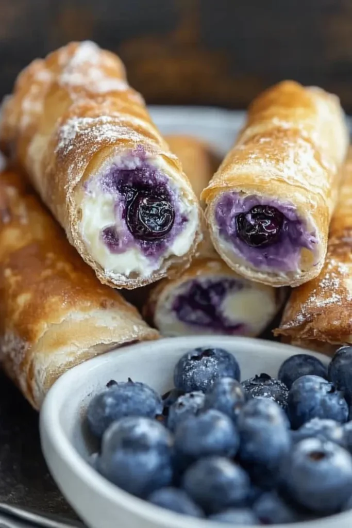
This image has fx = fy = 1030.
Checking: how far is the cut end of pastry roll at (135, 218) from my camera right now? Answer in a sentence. Its depth is about 27.6 cm.
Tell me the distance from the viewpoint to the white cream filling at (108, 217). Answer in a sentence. That's 27.6 cm.
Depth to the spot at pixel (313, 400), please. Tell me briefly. Looks like 24.4 cm.
